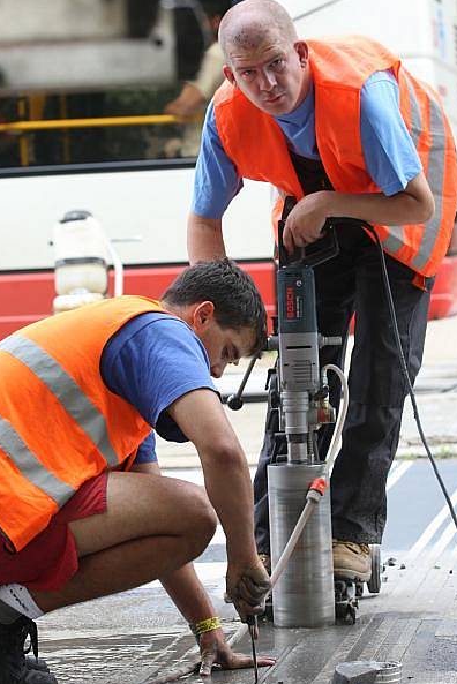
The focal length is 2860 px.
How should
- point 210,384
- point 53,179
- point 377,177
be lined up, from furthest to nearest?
point 53,179 → point 377,177 → point 210,384

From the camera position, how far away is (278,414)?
866cm

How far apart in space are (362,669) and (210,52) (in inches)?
528

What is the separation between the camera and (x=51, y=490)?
6803 mm

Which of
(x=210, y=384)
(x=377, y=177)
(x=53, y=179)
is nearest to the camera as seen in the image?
(x=210, y=384)

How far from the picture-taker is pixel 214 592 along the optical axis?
9.50 m

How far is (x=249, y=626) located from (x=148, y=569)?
0.99 feet

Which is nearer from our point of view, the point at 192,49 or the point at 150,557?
the point at 150,557

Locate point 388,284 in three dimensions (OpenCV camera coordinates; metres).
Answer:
(0.47, -0.17, 8.51)

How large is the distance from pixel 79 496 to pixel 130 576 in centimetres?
26

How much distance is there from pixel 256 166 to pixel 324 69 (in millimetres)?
659

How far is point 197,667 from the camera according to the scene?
7.25m

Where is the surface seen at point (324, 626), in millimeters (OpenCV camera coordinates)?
(275, 814, 8181)

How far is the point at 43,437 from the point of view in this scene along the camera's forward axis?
6.85 meters

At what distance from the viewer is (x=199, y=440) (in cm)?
644

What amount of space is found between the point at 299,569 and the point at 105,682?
3.62 ft

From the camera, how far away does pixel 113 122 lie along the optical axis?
1956 cm

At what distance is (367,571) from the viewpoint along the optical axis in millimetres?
8763

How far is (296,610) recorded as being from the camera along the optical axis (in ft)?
26.8

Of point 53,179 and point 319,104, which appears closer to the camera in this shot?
point 319,104

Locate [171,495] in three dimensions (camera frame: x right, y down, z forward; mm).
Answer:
(-140, 377, 7034)

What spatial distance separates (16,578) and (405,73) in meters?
2.33

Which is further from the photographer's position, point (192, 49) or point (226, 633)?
point (192, 49)
